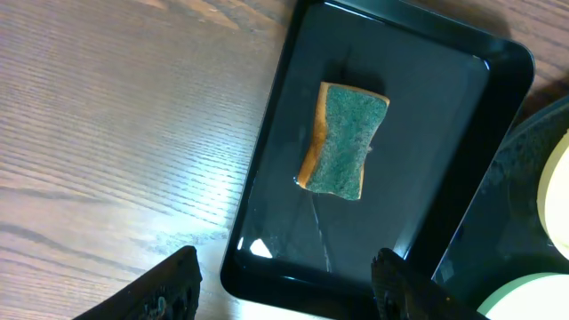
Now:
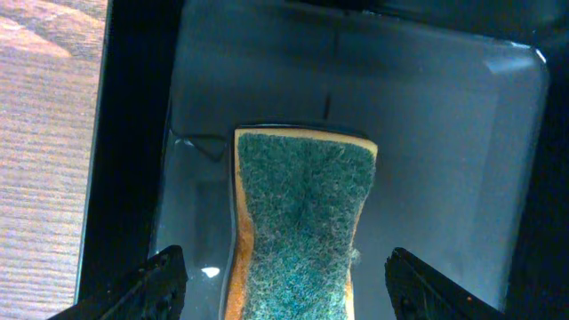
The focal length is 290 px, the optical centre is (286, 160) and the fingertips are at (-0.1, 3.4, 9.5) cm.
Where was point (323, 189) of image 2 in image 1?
[361, 117]
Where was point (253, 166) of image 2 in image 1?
[333, 101]
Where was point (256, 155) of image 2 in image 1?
[335, 96]
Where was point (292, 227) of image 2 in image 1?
[344, 132]
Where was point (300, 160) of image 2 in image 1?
[353, 102]
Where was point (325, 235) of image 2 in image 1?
[358, 138]
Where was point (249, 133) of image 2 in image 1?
[333, 85]
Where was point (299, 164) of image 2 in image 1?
[352, 104]
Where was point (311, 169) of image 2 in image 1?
[357, 107]
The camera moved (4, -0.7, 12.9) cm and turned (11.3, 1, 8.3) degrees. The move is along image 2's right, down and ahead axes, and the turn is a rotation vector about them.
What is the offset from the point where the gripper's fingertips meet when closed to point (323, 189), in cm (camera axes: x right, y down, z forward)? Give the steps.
Match in image 1: (361, 117)
Lens distortion: small
With the camera's turn undone = (361, 117) rotated by (-11.3, -1, -8.3) degrees = (352, 165)
Parallax in x = 352 - 323 = 29 px
Pixels from centre = 352 - 286 = 66 px
Depth = (focal length * move right - pixels from centre * move ahead) / parallax = (290 * 4 - 66 * 12.9) / 29 = (1160 - 851.4) / 29 = 308.6 / 29 = 10.6 cm
Right of the camera = (x - centre x) * depth / focal length = (323 - 286) * 10.6 / 290 = 1.4 cm
Down from the camera = (y - centre y) * depth / focal length = (189 - 160) * 10.6 / 290 = 1.1 cm
From the fingertips = (right, down, depth) - fingertips = (1.4, 1.1, 10.6) - (-0.1, 3.4, 9.5) = (1.5, -2.3, 1.1) cm
Would the fingertips close on that exact spot? no
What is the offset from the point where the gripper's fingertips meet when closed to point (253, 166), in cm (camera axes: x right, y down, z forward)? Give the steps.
Match in image 1: (333, 101)
Lens distortion: small
With the camera's turn undone = (333, 101) rotated by (-11.3, -1, -8.3) degrees = (322, 153)
Parallax in x = 322 - 253 = 69 px
Pixels from centre = 322 - 286 = 36 px
Depth = (focal length * move right - pixels from centre * move ahead) / parallax = (290 * 4 - 36 * 12.9) / 69 = (1160 - 464.4) / 69 = 695.6 / 69 = 10.1 cm
Right of the camera = (x - centre x) * depth / focal length = (253 - 286) * 10.1 / 290 = -1.1 cm
Down from the camera = (y - centre y) * depth / focal length = (166 - 160) * 10.1 / 290 = 0.2 cm
From the fingertips = (right, down, depth) - fingertips = (-1.1, 0.2, 10.1) - (-0.1, 3.4, 9.5) = (-1.0, -3.2, 0.6) cm
Would the fingertips close on that exact spot? no
